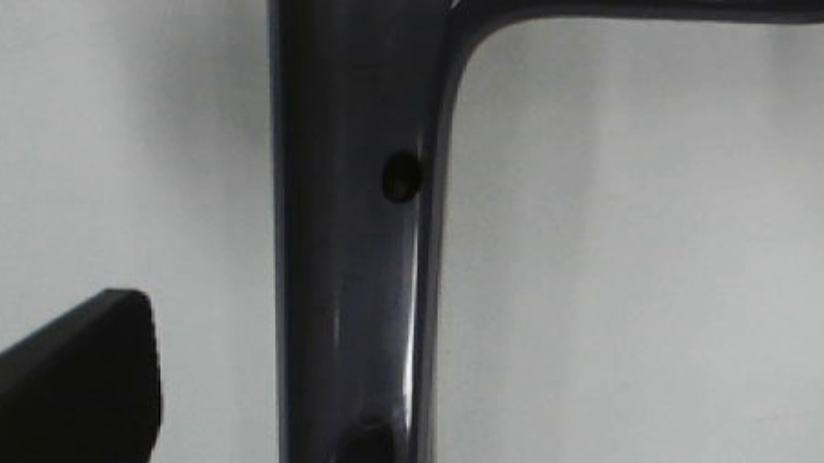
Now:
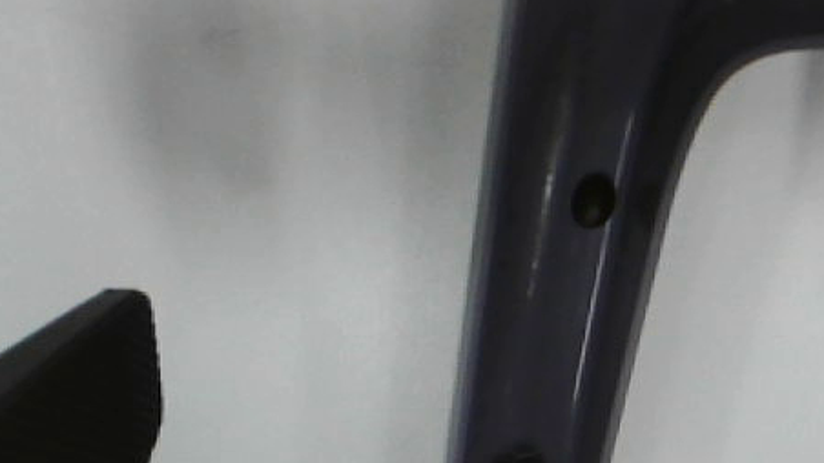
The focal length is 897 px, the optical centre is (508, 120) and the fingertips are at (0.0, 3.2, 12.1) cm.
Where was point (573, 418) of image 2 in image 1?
[410, 388]
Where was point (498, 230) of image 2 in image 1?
[287, 211]
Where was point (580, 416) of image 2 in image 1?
[414, 386]
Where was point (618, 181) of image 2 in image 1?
[420, 157]
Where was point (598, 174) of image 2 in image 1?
[403, 152]
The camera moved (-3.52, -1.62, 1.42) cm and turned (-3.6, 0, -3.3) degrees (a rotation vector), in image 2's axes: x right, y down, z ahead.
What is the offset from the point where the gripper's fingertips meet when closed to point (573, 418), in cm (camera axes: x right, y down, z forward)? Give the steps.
In image 1: (410, 388)
Lens distortion: small
Without the rotation = (410, 388) rotated by (3.6, 0, 3.3) degrees = (398, 322)
Parallax in x = 398 - 573 = -175 px
Pixels from centre = 398 - 508 = -110 px
Depth = (focal length × move right - pixels from centre × move ahead) / parallax = (897 × (-3.52) - (-110) × 1.42) / (-175) = (-3157.44 - (-156.2)) / (-175) = -3001.24 / (-175) = 17.1 cm
Right of the camera = (x - centre x) × depth / focal length = (573 - 508) × 17.1 / 897 = 1.2 cm
Down from the camera = (y - centre y) × depth / focal length = (418 - 120) × 17.1 / 897 = 5.7 cm
Offset = (right, down, depth) - fingertips = (1.2, 5.7, 17.1) - (0.0, 3.2, 12.1) = (1.2, 2.5, 5.0) cm
Between the fingers? no
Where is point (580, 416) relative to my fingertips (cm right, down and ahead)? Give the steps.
In image 1: (414, 386)
Lens distortion: small
Without the rotation = (414, 386) rotated by (3.6, 0, 3.3) degrees = (402, 320)
Parallax in x = 402 - 580 = -178 px
Pixels from centre = 402 - 508 = -106 px
Depth = (focal length × move right - pixels from centre × move ahead) / parallax = (897 × (-3.52) - (-106) × 1.42) / (-178) = (-3157.44 - (-150.52)) / (-178) = -3006.92 / (-178) = 16.9 cm
Right of the camera = (x - centre x) × depth / focal length = (580 - 508) × 16.9 / 897 = 1.4 cm
Down from the camera = (y - centre y) × depth / focal length = (416 - 120) × 16.9 / 897 = 5.6 cm
Offset = (right, down, depth) - fingertips = (1.4, 5.6, 16.9) - (0.0, 3.2, 12.1) = (1.4, 2.4, 4.8) cm
Between the fingers? no
